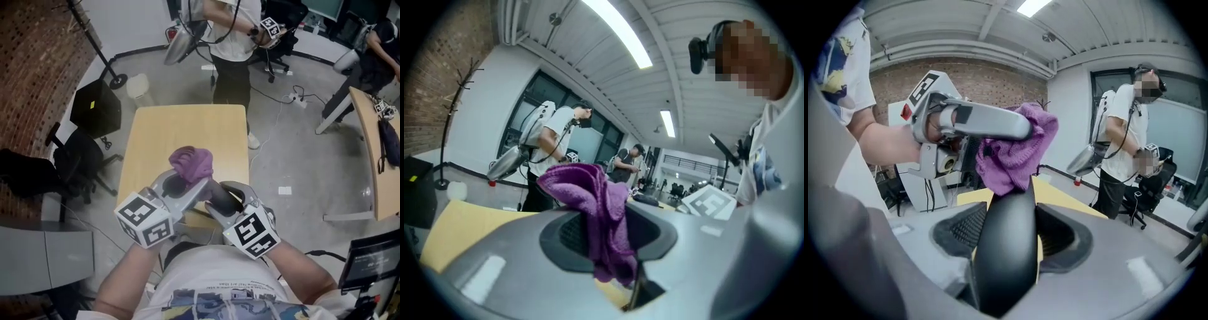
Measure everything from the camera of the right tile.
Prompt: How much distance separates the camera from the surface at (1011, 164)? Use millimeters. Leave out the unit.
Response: 114

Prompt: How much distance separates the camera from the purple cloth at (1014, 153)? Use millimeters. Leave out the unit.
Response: 114

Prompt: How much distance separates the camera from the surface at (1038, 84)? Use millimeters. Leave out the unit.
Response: 1927

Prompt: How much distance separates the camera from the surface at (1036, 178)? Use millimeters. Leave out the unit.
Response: 708

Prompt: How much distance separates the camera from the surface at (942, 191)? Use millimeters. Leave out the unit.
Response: 1028

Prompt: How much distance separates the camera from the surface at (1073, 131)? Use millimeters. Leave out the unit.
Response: 1740

